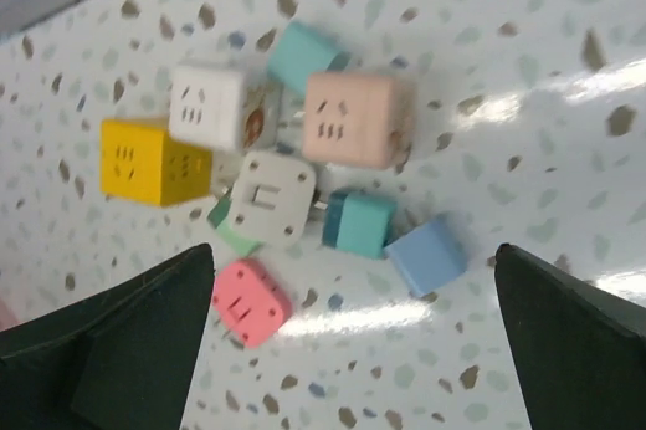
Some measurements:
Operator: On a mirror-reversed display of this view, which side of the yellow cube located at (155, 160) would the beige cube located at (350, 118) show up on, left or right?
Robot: Left.
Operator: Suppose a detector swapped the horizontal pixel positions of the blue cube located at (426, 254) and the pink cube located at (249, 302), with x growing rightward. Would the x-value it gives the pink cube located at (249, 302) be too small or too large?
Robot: Too large.
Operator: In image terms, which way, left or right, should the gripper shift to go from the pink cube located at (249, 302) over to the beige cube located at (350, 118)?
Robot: Right.
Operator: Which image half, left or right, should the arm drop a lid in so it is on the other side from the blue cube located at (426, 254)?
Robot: Left.
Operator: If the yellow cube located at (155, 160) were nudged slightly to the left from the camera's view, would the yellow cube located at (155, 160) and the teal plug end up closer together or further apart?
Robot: Further apart.
